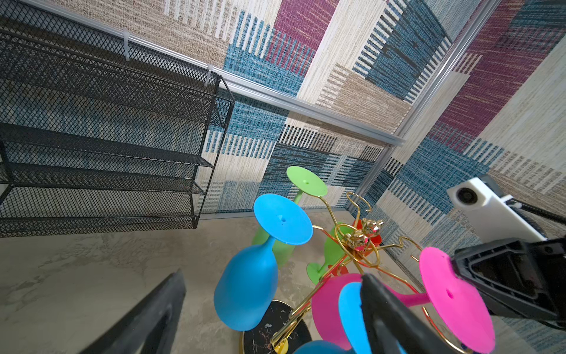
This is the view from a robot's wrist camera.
Question: How far away does the surface at [224, 306] sit from the point where this was shot? In inches, please. A rough figure will do. Spell it out.
Answer: ten inches

Question: How far away does the surface at [295, 234] sit from the point where this was shot? In inches, please. A rough figure will do. Spell it out.
Answer: nine inches

Question: How far away does the surface at [412, 200] sit from the point where this was shot? In inches, please. A rough figure will do. Spell it out.
Answer: thirty-two inches

Question: How far away does the surface at [406, 35] sit from the point where this was shot? In inches, please. A rough figure will do. Spell it out.
Answer: twenty-three inches

Question: How far away does the surface at [424, 72] sit from the point where this was shot? In inches, please. A rough figure will do. Spell it out.
Answer: twenty-eight inches

Question: How far away does the surface at [206, 100] sit from the point where this was shot? In inches, please. A rough figure will do. Spell it out.
Answer: sixteen inches

Question: Estimate the distance from the camera to the surface at [189, 51]. In inches, please. A rough figure will do. Spell it out.
Answer: fifteen inches

